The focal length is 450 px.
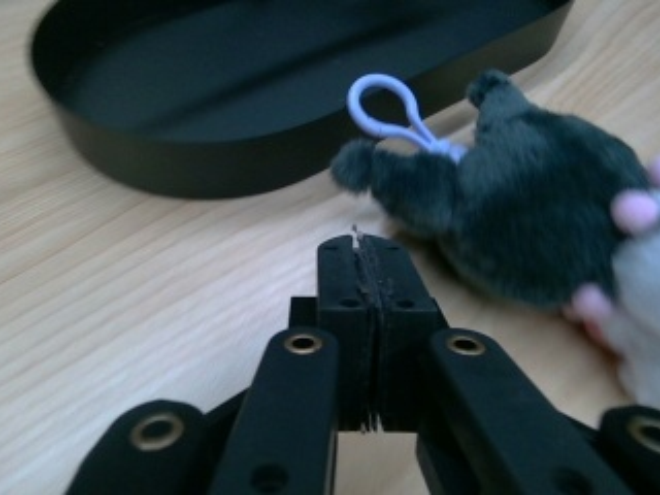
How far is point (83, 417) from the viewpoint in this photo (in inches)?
4.92

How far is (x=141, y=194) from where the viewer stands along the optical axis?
17.4cm

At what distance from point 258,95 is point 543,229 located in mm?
143

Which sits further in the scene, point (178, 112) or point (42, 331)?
point (178, 112)

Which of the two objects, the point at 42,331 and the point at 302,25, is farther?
the point at 302,25

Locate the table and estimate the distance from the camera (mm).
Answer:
(31,310), 143 mm

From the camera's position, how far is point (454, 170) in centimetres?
14.2

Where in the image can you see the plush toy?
(516,207)

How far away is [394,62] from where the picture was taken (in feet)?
0.765

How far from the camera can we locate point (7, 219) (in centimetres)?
16.4

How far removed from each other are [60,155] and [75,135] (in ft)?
0.075

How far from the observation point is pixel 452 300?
0.156m

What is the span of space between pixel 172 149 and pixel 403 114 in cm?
9.9

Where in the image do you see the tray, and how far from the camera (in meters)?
(186, 170), 0.162 meters

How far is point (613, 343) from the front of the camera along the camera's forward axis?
0.132 metres

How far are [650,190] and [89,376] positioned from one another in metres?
0.170

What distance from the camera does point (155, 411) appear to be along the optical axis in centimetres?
6.0

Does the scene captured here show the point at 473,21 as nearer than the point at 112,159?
No

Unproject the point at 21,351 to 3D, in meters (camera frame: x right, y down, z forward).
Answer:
(-0.096, 0.033, 0.135)

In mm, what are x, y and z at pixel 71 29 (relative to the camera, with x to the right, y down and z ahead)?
(-121, -102, 202)
